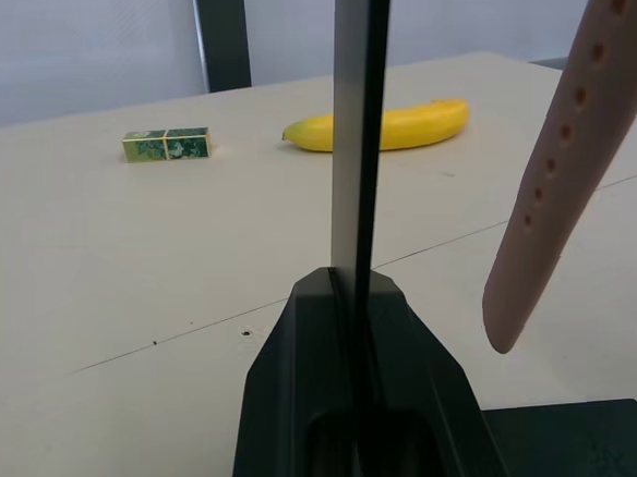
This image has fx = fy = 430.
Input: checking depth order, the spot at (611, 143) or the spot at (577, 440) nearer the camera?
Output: The spot at (611, 143).
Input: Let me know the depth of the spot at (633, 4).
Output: About 5.7 cm.
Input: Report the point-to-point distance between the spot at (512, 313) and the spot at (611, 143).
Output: About 3.9 cm.
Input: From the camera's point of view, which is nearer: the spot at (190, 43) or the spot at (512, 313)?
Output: The spot at (512, 313).
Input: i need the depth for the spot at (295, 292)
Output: About 8.0 cm.
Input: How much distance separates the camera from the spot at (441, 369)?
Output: About 6.7 cm.
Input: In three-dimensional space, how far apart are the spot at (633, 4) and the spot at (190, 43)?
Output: About 70.6 cm.
